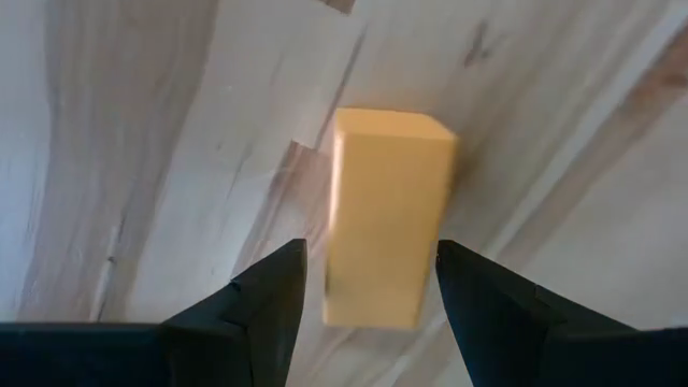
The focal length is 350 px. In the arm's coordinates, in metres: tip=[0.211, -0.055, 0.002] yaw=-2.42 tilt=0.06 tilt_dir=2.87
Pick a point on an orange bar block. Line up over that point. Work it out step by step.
Orange bar block: pixel (382, 219)
Going straight down, the gripper lands at: (378, 257)
Error right in the image ≈ -0.001 m
Error up in the image ≈ 0.019 m
Image right, in the arm's axes = (cos(yaw), sin(yaw)) = (cos(-2.42), sin(-2.42)) = (-0.751, -0.661)
Image up, in the arm's axes = (-sin(yaw), cos(yaw)) = (0.661, -0.751)
Move = error right × image right + error up × image up = -0.001 × (-0.751, -0.661) + 0.019 × (0.661, -0.751) = (0.013, -0.014) m
New position = tip + move = (0.211, -0.055) + (0.013, -0.014) = (0.224, -0.069) m
Length of the move = √(0.013² + (-0.014)²) = 0.019 m
Lined up before the move (within 0.02 m)? 0.019 < 0.02, so yes
